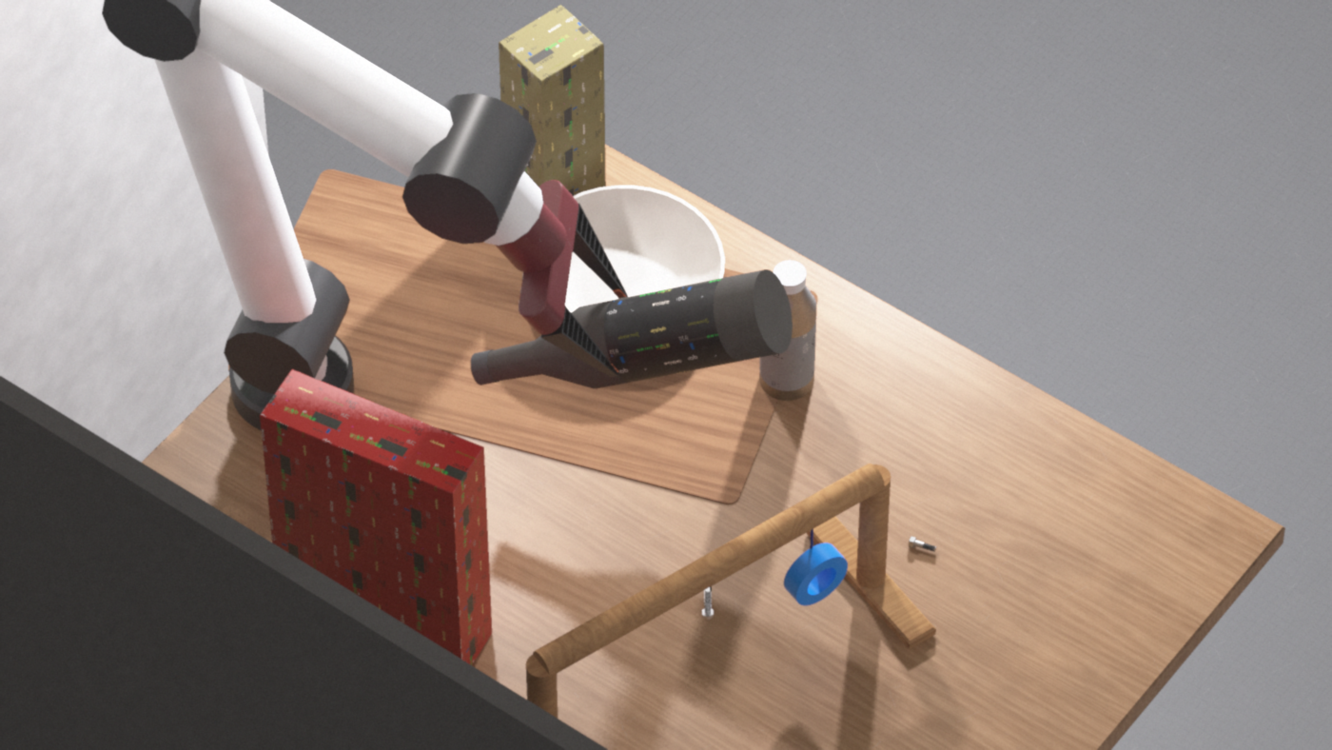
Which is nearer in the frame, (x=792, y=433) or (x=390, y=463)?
(x=390, y=463)

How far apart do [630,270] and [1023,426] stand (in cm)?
41.2

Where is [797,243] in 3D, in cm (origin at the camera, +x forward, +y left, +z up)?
(626.2, -15.3, 15.3)

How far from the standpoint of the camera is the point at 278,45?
4.634 meters

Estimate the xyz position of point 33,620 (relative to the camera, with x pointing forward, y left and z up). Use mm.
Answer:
(4752, 556, -216)

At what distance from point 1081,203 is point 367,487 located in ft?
5.832

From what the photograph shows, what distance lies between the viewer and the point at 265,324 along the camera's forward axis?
4.949 meters

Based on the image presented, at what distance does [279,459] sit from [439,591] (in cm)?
18.6

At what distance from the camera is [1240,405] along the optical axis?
6113 mm

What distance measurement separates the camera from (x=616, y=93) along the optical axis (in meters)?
6.405

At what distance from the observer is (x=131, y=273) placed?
18.335 feet

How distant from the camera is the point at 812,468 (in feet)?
16.481

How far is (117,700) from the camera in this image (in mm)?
4754

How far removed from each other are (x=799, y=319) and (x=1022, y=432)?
24.4cm

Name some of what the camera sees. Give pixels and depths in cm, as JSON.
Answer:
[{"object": "bottle", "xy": [659, 333], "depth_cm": 479.6}, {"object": "bolt", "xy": [708, 610], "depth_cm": 479.5}]

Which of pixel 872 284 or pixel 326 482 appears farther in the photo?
pixel 872 284

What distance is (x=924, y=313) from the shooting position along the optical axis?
6.197 m
